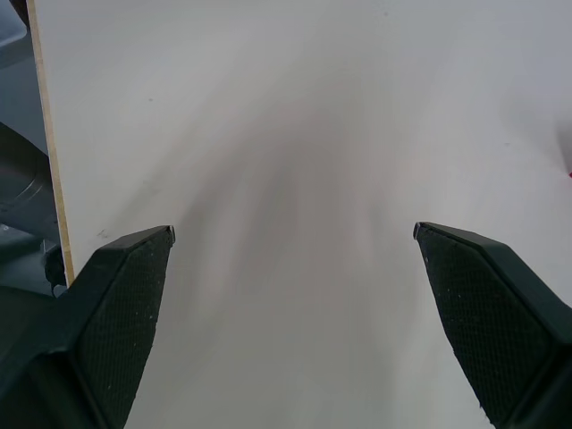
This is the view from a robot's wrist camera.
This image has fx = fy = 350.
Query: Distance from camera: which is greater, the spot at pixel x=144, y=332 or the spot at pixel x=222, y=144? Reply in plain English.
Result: The spot at pixel x=222, y=144 is the farther one.
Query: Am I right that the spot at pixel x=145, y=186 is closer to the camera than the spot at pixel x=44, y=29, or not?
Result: yes
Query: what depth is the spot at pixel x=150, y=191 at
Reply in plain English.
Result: Maybe 171 millimeters.
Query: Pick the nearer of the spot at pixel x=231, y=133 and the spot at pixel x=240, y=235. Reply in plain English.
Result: The spot at pixel x=240, y=235 sits closer.
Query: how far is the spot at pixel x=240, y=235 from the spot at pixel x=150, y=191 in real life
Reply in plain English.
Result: Roughly 50 millimeters in a straight line.
